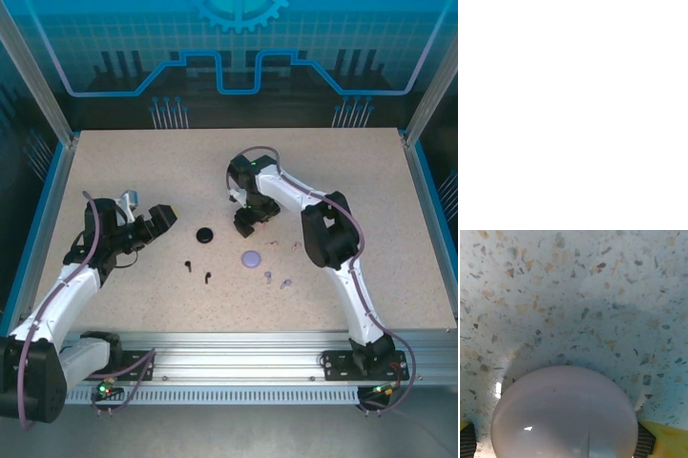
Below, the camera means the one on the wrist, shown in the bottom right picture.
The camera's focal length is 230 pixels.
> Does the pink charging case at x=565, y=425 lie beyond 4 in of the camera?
No
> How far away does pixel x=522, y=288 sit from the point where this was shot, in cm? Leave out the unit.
6.6
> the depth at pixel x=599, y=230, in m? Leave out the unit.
0.062
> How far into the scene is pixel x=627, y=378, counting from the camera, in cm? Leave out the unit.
8.5
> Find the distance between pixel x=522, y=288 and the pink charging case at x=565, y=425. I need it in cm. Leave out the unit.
4.3
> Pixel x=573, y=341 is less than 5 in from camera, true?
Yes
